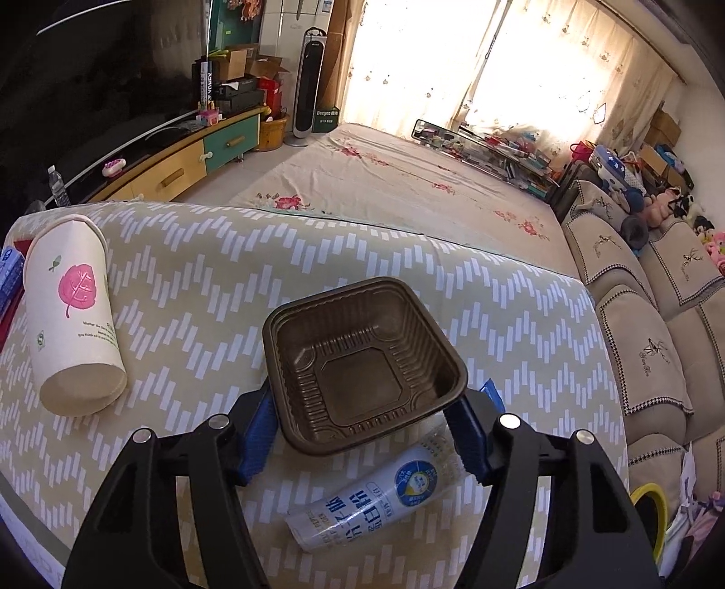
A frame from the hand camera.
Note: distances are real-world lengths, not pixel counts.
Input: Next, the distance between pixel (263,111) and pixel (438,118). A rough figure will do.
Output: 1.5 m
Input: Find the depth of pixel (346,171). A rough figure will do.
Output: 1.4 m
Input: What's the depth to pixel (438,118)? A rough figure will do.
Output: 2.0 m
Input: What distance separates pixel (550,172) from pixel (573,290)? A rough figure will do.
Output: 2.4 m
